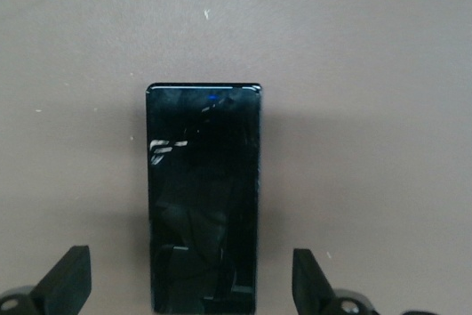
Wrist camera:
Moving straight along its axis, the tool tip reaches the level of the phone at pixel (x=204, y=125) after 4.7 centimeters.
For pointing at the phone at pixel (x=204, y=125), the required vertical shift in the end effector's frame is up.
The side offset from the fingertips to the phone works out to 0.3 centimeters right.
